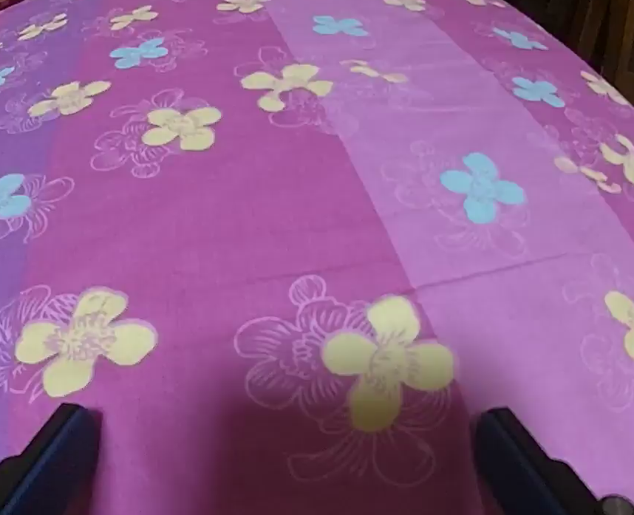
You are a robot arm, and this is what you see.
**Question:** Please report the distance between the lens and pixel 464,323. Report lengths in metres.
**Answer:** 0.133 metres

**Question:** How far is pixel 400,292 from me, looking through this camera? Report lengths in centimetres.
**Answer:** 14.0 centimetres

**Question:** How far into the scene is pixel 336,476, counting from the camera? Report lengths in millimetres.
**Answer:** 102 millimetres

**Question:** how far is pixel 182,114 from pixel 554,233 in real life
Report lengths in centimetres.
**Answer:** 16.9 centimetres

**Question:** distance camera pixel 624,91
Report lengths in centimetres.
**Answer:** 68.5 centimetres

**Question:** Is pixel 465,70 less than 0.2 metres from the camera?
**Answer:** nope

